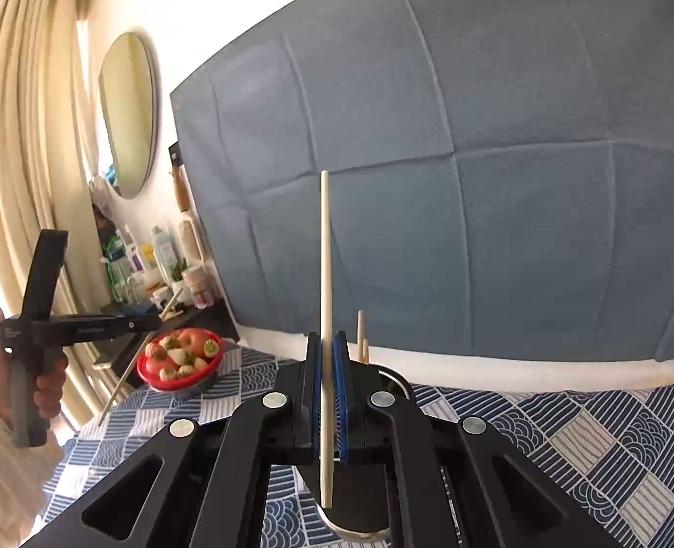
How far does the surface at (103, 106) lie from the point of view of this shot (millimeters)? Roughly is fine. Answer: Somewhere near 756 mm.
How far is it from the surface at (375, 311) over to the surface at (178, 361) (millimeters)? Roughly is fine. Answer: Just about 352 mm.
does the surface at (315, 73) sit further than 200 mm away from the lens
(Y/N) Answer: Y.
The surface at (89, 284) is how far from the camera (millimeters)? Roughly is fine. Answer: The camera is 862 mm from the surface at (89, 284).
